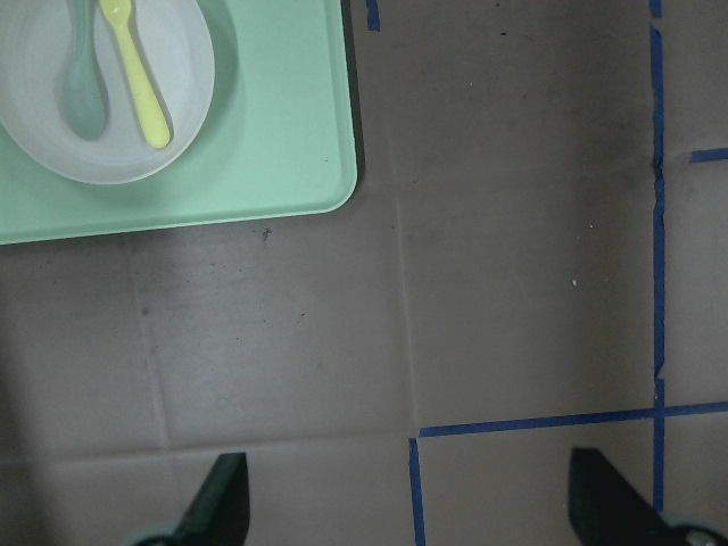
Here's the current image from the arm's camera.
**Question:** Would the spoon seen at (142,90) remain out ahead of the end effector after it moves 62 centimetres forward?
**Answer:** No.

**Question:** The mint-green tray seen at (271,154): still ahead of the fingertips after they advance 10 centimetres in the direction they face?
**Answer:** Yes.

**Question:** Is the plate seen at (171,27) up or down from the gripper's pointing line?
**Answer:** In gripper coordinates, pointing straight at the plate seen at (171,27) requires the gripper to move up.

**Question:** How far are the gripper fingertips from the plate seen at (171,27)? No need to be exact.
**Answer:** Approximately 43 centimetres.

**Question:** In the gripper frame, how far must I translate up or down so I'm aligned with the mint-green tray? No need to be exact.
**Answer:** You need 13 centimetres up.

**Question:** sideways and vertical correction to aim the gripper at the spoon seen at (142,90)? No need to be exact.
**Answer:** The move is 21 centimetres to the left and 18 centimetres up.

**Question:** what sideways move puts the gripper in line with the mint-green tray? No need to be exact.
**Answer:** Something like 10 centimetres to the left.

